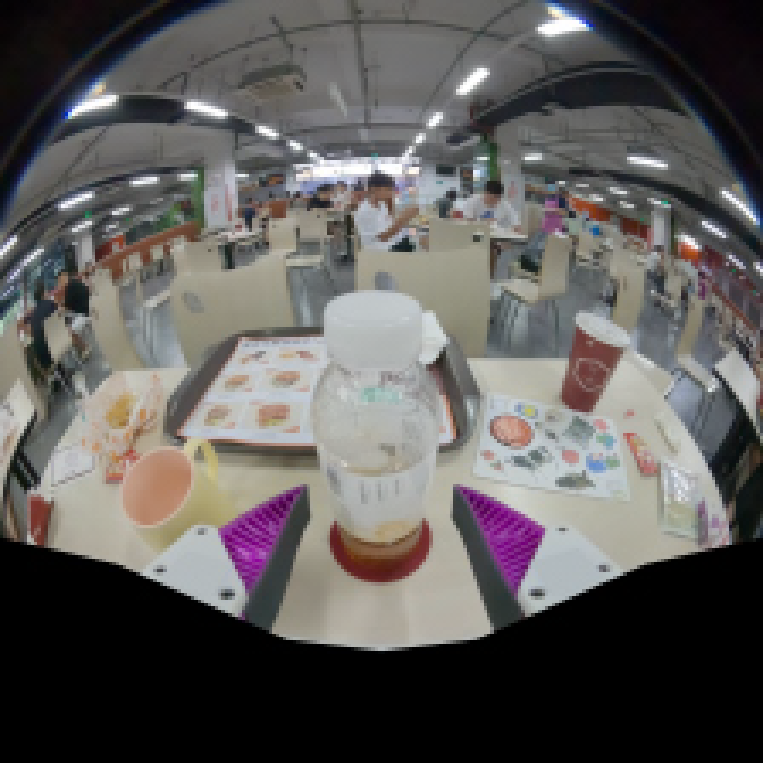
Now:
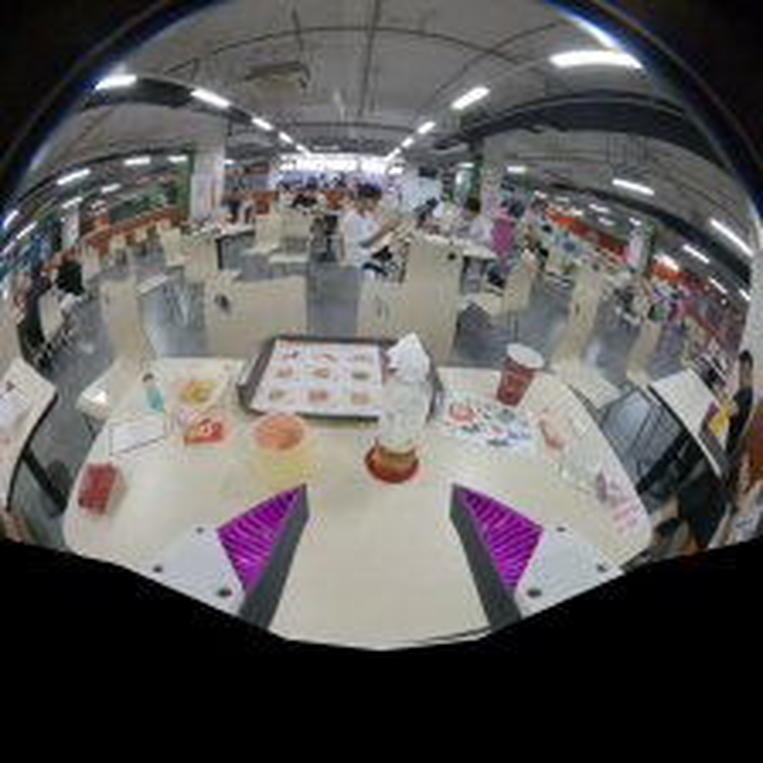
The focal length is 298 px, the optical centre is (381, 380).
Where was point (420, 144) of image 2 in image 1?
[433, 140]
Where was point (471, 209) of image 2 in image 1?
[492, 192]
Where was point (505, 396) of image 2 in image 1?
[576, 397]
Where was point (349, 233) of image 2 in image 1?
[364, 226]
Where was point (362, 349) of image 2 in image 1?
hidden
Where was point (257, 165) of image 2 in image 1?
[272, 177]
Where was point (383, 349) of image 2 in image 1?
hidden
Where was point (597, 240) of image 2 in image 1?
[620, 225]
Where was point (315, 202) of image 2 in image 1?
[330, 205]
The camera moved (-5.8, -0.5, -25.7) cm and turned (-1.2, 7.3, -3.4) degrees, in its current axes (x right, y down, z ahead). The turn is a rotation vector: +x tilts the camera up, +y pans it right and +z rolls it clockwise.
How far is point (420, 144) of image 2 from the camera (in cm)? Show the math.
Match in image 1: (433, 140)
Lens distortion: too large to triangulate
Estimated depth ~ 587.4 cm
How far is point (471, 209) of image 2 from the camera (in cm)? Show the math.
Match in image 1: (492, 192)
Lens distortion: too large to triangulate
Estimated depth ~ 239.1 cm
